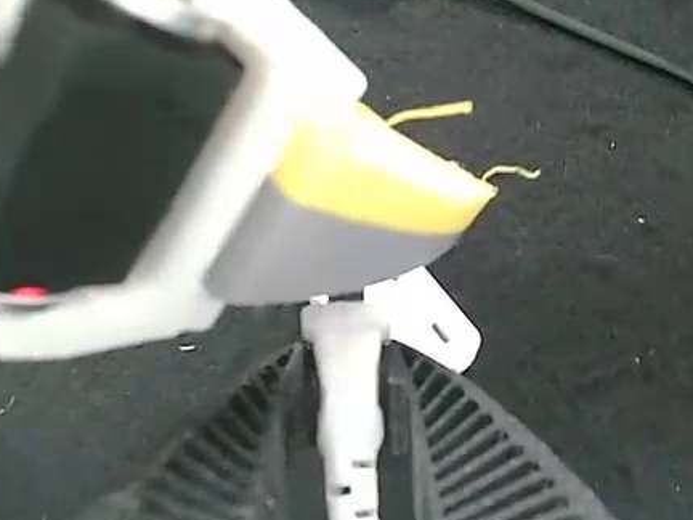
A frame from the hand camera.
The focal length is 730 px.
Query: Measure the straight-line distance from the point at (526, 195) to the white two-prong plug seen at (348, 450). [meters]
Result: 0.137 meters
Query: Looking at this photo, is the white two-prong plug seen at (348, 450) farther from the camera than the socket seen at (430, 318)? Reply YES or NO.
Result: NO
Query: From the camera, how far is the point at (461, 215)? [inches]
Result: I'd say 4.1 inches.
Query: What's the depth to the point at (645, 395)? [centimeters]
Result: Approximately 21.1 centimeters.
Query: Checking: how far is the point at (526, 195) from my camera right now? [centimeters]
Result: 23.2 centimeters.
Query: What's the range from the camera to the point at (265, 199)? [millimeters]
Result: The point at (265, 199) sits about 81 millimeters away.
